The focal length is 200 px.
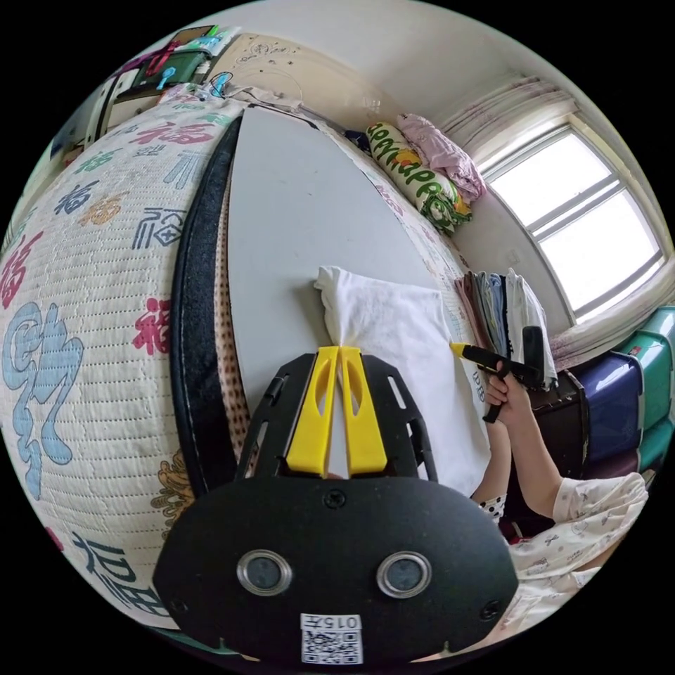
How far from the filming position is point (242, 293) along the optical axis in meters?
0.186

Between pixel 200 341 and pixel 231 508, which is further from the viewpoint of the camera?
pixel 200 341

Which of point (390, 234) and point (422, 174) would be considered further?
point (422, 174)

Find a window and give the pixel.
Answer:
(583, 211)

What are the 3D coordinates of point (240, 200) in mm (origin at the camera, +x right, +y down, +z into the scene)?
(-146, -214, 226)

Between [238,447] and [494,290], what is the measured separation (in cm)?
99.2

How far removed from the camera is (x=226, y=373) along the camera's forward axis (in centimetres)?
15.8

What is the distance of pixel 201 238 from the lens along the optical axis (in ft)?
0.584

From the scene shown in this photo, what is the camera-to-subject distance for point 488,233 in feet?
4.156

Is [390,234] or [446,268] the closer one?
[390,234]

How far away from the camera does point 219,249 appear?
18.9 cm

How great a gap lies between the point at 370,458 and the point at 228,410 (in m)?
0.136

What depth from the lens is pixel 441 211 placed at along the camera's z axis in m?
1.217

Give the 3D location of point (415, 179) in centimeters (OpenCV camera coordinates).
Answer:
(53.9, -115.8, 104.1)

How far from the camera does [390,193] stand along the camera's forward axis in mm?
857

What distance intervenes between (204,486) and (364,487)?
0.496ft

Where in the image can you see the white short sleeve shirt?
(400,337)

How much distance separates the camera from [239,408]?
15.4 centimetres

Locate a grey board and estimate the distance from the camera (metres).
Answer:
(295, 204), 0.296 metres

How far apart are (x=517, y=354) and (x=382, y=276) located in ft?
1.977
